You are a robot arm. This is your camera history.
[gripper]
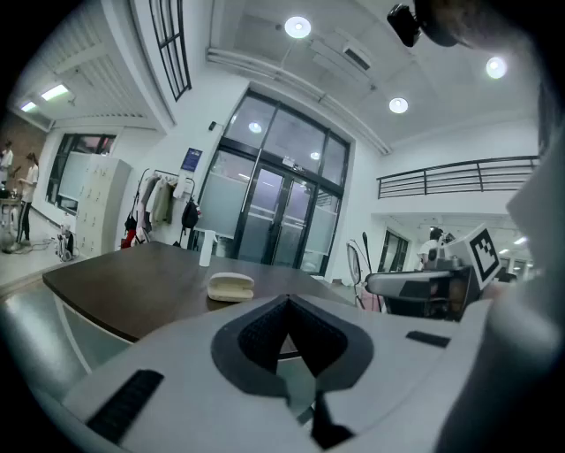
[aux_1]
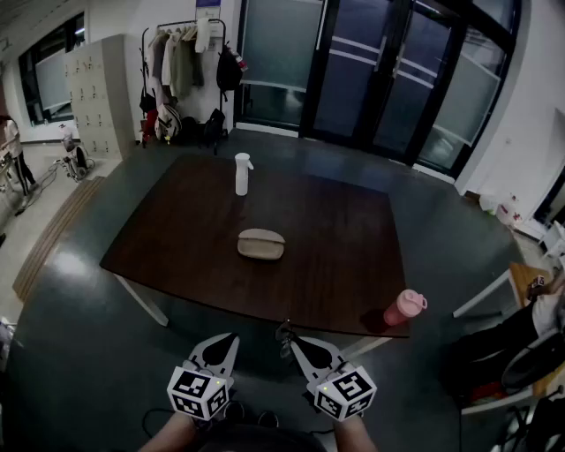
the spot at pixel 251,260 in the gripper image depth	2.84 metres.
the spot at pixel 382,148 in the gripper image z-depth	3.55 metres.
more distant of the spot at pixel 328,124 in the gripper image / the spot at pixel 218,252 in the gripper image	The spot at pixel 328,124 in the gripper image.
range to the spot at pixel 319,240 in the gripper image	3.42 metres.
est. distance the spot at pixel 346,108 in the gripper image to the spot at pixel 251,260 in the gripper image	4.67 metres.
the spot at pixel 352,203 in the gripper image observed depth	3.37 metres.
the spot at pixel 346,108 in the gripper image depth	2.73 metres.
